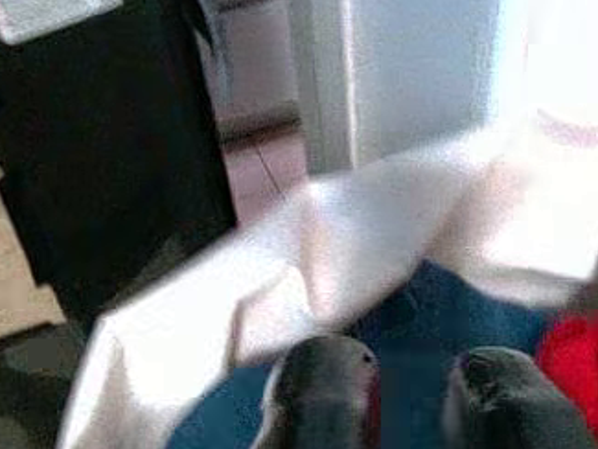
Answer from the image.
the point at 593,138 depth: 0.275 m.
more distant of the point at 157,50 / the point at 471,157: The point at 157,50.
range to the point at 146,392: 0.220 m.
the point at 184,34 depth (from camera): 0.435 m.
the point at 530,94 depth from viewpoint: 0.277 m.
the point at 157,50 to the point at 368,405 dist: 0.377 m.
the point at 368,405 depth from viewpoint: 0.080 m.
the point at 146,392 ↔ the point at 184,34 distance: 0.266 m.
